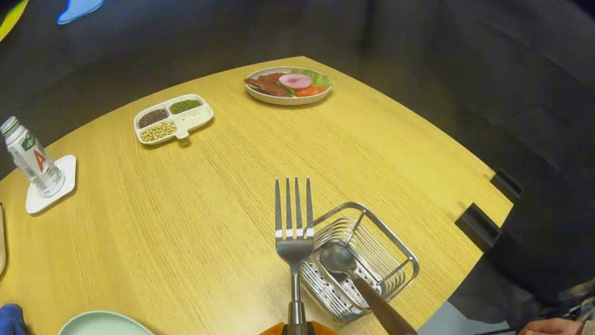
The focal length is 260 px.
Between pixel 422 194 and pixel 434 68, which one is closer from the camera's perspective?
pixel 422 194

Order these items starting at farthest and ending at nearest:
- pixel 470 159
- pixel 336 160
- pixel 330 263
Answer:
pixel 470 159 > pixel 336 160 > pixel 330 263

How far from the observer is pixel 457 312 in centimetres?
88.6

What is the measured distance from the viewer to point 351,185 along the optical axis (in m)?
0.372

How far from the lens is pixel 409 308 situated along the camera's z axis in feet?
0.736

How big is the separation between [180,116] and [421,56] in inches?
23.36

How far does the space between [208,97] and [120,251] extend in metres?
0.445

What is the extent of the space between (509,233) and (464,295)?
0.449 m

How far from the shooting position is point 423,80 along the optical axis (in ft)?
2.004

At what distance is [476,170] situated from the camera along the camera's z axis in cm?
42.8

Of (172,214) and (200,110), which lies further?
(200,110)

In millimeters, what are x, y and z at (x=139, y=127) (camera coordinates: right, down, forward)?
(-317, -112, 468)

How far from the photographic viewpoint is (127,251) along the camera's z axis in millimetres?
267

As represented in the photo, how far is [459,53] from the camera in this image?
19.53 inches

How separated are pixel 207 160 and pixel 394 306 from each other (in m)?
0.352

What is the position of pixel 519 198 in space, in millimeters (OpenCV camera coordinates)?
(404, 34, 356)

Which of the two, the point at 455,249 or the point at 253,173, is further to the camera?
the point at 253,173

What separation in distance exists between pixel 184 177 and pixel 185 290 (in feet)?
0.638

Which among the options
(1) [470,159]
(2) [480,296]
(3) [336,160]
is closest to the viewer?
(3) [336,160]

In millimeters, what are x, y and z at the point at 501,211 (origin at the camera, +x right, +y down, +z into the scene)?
(349, 61, 349)

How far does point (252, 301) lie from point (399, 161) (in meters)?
0.335

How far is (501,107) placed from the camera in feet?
1.557

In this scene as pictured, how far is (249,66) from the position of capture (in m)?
0.764
